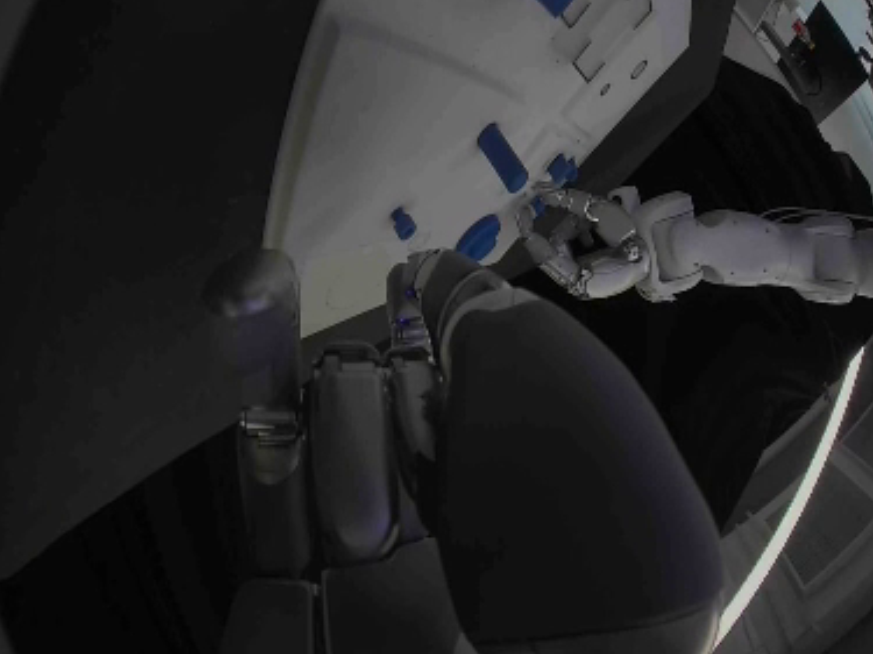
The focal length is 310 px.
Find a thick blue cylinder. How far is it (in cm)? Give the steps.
Position in the image: (490, 138)
Opposite edges: (484, 131), (521, 187)
Size in pixels = √((521 - 484)² + (187 - 131)²) = 67 px
Physical size ≈ 3.8 cm
Depth = focal length · physical size / size in pixels = 310 · 3.8 / 67 = 17.6 cm
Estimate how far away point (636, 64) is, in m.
0.232
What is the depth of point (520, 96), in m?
0.191
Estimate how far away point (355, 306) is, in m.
0.276
